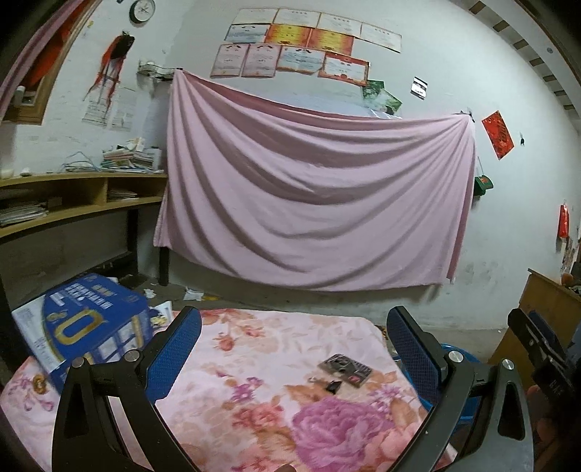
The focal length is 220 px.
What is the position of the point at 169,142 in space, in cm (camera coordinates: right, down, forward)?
(-65.3, -54.6, 96.7)

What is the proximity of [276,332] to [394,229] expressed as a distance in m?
0.953

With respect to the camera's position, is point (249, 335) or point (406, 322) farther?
point (249, 335)

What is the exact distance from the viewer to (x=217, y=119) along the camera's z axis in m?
0.994

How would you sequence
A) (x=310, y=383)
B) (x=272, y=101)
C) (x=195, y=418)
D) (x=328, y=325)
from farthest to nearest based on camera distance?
1. (x=272, y=101)
2. (x=328, y=325)
3. (x=310, y=383)
4. (x=195, y=418)

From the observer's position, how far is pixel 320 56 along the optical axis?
0.943 metres

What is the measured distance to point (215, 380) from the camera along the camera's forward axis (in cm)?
22.8

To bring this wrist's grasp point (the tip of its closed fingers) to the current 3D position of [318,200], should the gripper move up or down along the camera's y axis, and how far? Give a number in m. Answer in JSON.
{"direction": "up", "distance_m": 0.260}

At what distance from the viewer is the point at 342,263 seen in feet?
3.725

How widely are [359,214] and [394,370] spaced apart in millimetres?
907

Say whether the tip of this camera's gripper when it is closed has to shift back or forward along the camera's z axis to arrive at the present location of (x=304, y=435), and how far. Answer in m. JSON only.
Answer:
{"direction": "forward", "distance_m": 0.042}

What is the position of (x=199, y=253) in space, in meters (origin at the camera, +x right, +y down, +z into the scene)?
(-0.489, 0.047, 1.114)

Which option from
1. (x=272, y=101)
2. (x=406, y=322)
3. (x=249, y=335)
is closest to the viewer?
(x=406, y=322)

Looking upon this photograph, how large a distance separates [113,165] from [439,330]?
227.7 centimetres

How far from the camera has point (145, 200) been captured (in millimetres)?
921

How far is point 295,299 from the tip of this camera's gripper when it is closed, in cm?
119.6

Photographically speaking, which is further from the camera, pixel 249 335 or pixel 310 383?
pixel 249 335

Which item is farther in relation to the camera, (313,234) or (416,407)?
(313,234)

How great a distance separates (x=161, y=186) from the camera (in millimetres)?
1021

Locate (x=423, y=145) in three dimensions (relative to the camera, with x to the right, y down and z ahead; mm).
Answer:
(745, -560, 1007)

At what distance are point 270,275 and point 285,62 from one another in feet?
4.002

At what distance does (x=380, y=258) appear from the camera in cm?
112.7

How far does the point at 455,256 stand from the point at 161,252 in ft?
5.871

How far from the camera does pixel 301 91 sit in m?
1.009

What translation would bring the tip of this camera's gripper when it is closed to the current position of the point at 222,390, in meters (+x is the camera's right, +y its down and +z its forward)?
(-0.083, 0.139, 0.087)

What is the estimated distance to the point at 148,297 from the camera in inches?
42.41

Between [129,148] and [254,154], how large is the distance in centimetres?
70.5
